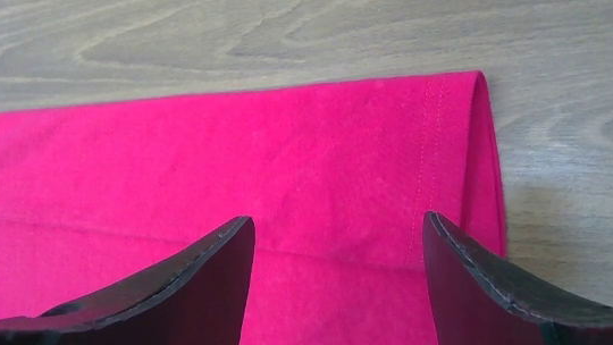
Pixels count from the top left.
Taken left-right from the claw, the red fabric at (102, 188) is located 16 centimetres left.
